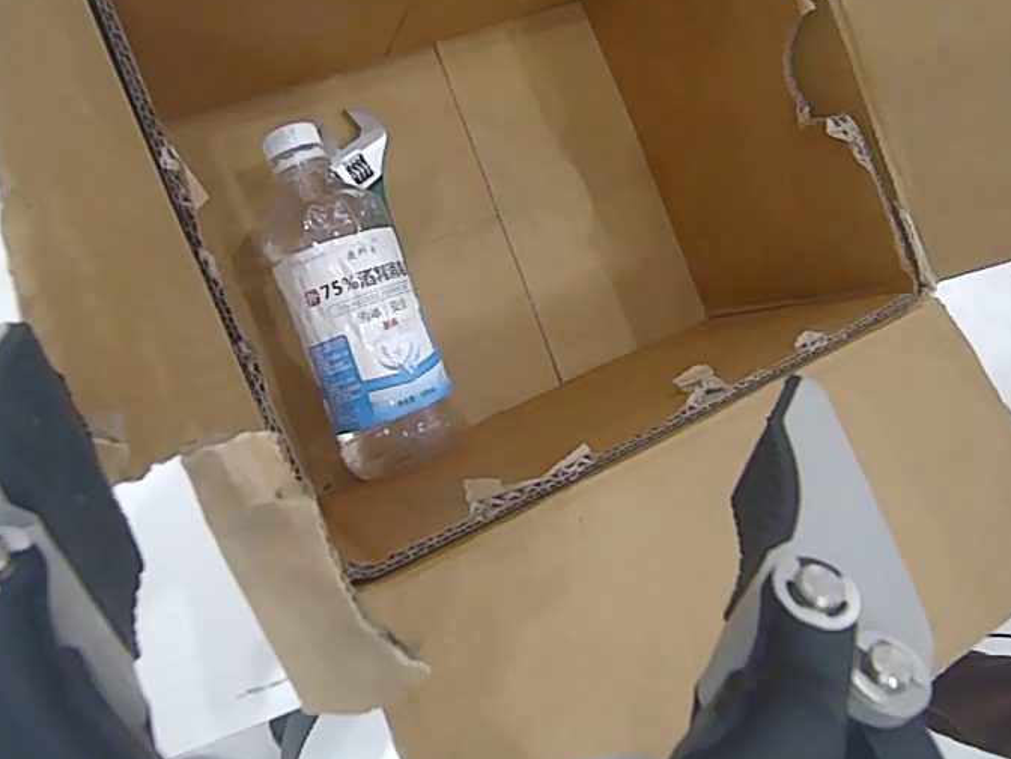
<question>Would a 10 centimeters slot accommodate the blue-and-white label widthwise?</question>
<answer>Yes.</answer>
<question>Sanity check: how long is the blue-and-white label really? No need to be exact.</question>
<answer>9 centimeters.</answer>
